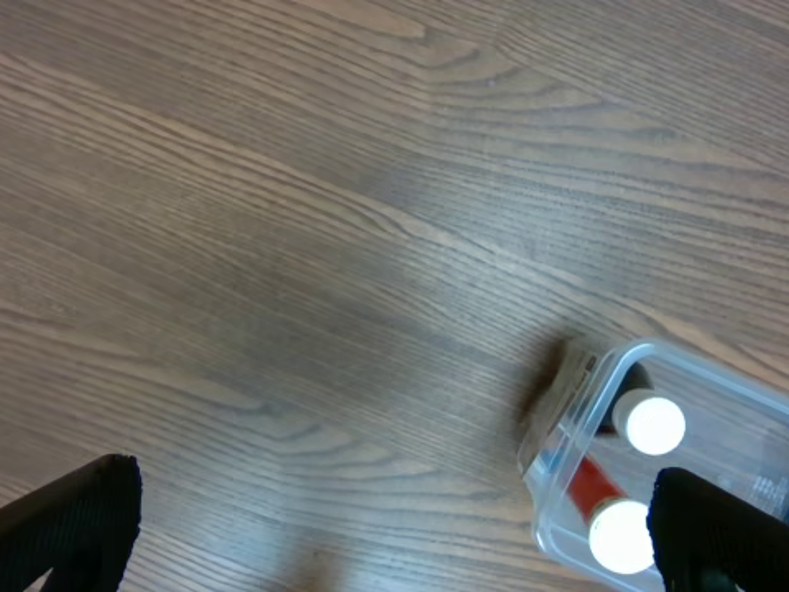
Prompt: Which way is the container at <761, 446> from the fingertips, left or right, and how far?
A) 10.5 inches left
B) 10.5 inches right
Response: B

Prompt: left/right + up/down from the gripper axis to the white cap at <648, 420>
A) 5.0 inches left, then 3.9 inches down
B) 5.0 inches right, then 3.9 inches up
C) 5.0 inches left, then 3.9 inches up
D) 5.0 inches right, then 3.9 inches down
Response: D

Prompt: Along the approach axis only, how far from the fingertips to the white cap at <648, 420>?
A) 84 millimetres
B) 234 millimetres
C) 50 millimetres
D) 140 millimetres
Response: D

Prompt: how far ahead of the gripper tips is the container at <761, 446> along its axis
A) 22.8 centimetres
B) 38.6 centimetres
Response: A

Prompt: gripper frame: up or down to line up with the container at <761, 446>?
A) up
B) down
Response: B

